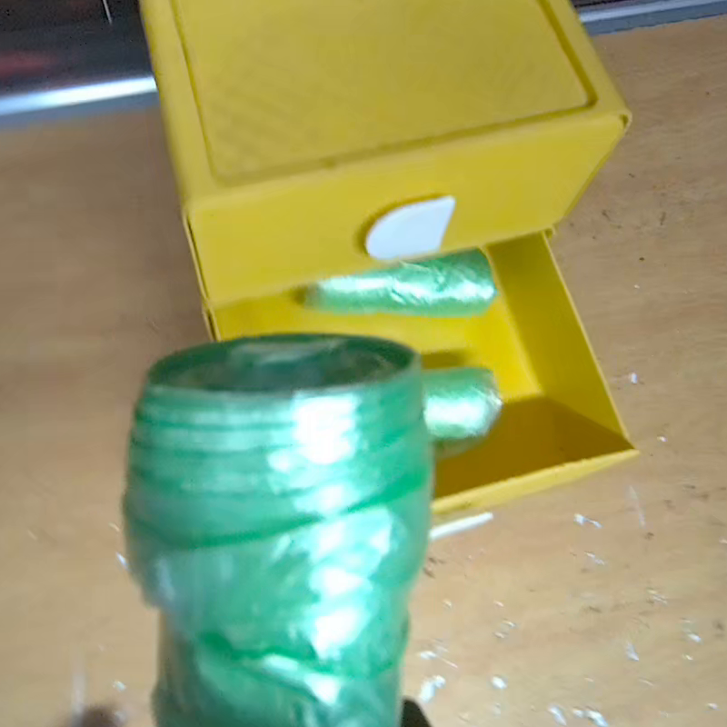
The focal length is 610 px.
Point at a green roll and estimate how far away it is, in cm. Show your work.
Location: (275, 506)
Edge pixels: (161, 628), (406, 628)
Span in pixels = 406 − 161 = 245 px
True span ≈ 2.9 cm
Distance from the camera = focal length × true span / span in pixels = 610 × 2.9 / 245 = 7.2 cm
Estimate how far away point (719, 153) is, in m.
0.52
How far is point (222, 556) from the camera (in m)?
0.07
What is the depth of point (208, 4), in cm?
25.4
